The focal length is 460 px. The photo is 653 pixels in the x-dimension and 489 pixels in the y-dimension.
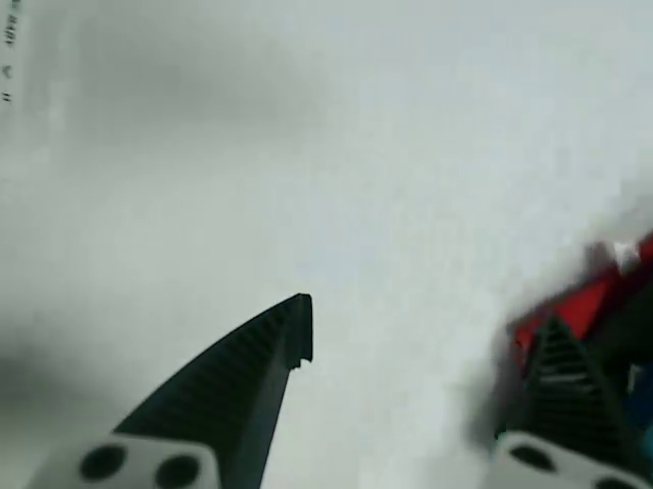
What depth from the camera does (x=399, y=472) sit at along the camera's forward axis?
249mm

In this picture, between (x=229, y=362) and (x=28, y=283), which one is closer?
(x=229, y=362)

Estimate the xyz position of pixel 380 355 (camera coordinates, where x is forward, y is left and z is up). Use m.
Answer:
(0.240, -0.031, -0.061)

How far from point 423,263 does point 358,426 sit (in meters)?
0.092

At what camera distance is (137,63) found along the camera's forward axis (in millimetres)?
209

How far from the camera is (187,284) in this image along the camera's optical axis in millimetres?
223

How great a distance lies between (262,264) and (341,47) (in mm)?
111

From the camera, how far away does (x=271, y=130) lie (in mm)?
221

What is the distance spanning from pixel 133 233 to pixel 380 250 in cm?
11.9

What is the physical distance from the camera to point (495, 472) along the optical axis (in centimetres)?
7.2

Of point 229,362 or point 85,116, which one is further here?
point 85,116

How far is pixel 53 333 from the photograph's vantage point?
216 millimetres

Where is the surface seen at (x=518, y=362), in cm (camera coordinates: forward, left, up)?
(25.1, -10.7, -6.7)

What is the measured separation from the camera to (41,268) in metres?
0.212

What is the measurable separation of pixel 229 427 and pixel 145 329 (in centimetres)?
15.3

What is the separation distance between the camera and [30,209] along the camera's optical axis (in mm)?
209

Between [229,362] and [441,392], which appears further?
[441,392]

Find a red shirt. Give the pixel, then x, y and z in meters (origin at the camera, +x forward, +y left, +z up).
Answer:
(571, 312), at (0.233, -0.125, -0.037)
